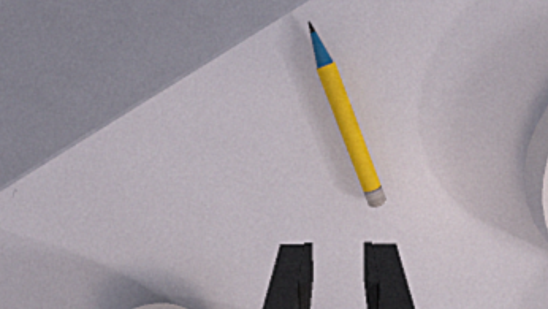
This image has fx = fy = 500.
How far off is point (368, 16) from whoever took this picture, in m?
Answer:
0.219 m
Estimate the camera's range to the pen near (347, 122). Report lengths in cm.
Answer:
22.2 cm
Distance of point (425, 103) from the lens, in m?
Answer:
0.224 m
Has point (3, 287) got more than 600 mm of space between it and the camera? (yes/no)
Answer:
no
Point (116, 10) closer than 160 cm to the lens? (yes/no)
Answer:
yes
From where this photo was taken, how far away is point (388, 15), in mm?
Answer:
217 mm
